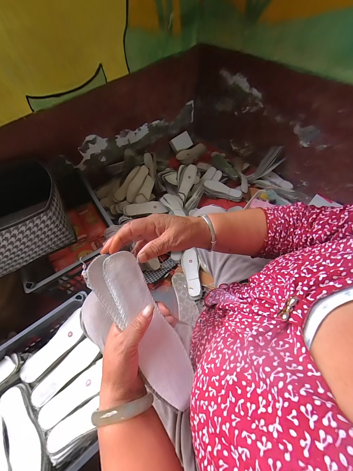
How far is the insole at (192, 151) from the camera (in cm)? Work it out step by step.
Edge pixels: (176, 159), (205, 147)
Physical size ≈ 21.4 cm
Size in pixels = sqrt((205 - 176)^2 + (159 - 147)^2) = 31 px
Focal length ≈ 190 px
Depth = focal length * physical size / size in pixels = 190 * 21.4 / 31 = 131.2 cm
